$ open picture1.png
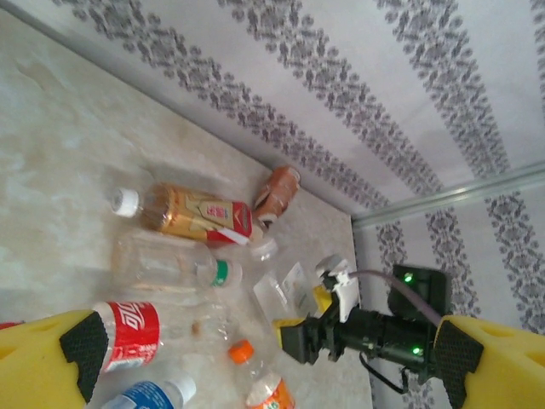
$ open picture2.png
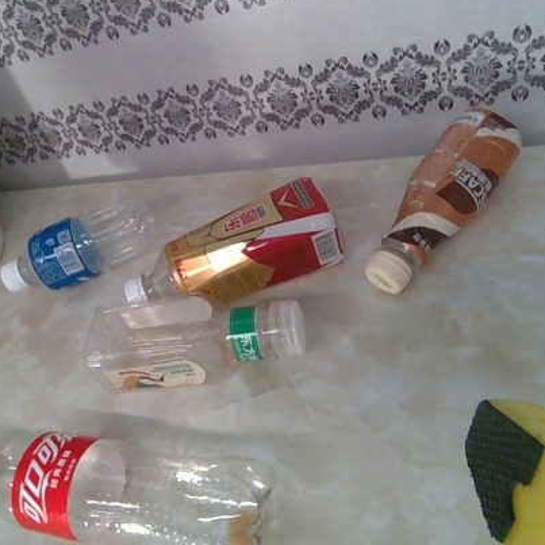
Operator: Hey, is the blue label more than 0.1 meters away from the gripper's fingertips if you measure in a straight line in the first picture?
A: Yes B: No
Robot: A
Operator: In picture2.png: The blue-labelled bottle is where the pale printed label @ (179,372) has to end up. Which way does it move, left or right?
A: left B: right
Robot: A
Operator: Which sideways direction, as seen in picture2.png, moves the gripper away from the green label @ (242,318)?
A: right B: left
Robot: B
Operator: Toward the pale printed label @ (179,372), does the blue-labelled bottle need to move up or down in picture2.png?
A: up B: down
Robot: B
